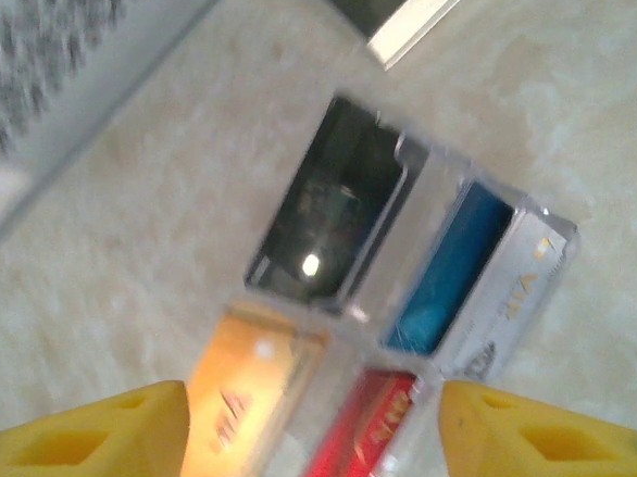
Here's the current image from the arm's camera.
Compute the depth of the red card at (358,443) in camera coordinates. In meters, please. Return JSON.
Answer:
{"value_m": 0.211}
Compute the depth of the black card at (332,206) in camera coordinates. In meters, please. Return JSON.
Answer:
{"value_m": 0.189}
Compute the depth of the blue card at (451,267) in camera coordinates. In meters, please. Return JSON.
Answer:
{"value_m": 0.198}
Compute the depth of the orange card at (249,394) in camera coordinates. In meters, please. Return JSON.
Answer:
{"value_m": 0.201}
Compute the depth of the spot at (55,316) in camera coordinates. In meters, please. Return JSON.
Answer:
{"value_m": 0.415}
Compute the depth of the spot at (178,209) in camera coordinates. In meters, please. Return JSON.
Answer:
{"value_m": 0.360}
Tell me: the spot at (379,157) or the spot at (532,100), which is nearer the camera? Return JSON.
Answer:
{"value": "spot at (379,157)"}
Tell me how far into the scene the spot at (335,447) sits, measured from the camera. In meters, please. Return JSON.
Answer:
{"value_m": 0.203}
